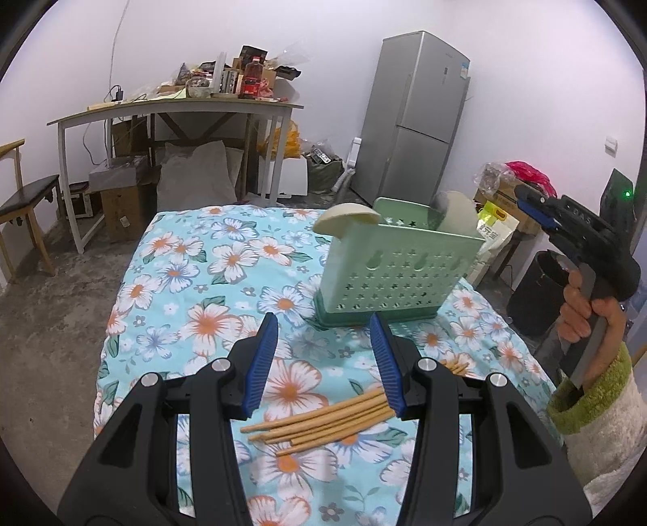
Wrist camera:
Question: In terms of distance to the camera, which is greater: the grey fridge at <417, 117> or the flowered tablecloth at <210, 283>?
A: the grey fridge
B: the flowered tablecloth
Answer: A

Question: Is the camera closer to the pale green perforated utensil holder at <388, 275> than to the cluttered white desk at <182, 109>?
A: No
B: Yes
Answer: B

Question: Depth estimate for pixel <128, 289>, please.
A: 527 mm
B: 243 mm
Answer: B

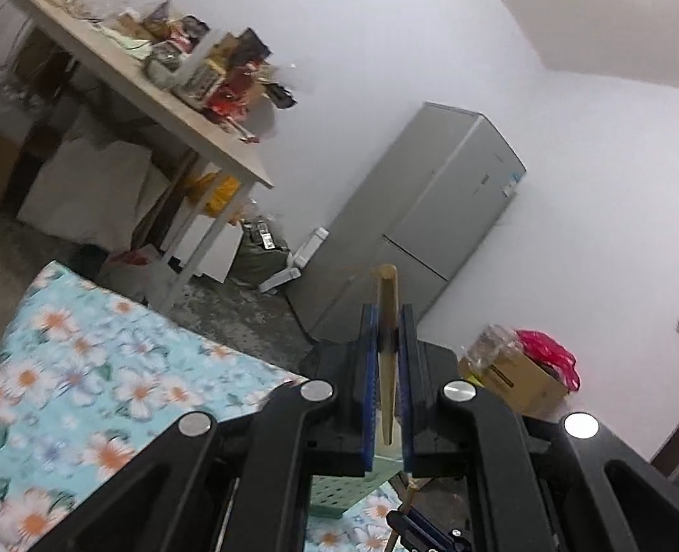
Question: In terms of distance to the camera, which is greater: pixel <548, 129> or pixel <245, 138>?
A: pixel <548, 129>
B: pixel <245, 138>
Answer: A

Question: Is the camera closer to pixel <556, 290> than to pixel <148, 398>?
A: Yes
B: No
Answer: B

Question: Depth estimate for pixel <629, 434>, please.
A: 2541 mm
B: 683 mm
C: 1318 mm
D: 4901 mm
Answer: C

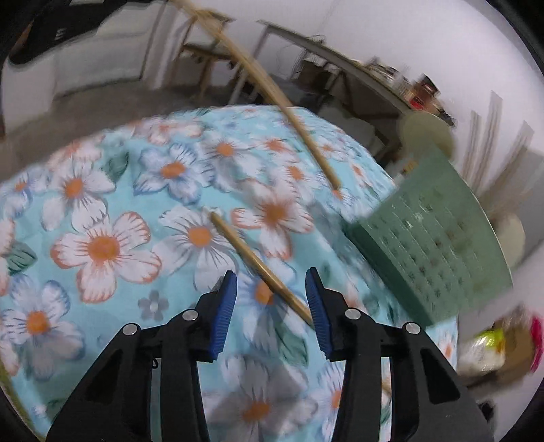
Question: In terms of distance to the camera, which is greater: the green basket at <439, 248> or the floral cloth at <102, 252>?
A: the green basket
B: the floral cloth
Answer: A

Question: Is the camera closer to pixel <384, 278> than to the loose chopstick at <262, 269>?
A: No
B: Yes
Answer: A

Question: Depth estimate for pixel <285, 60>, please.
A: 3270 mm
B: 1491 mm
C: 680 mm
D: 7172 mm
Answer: B

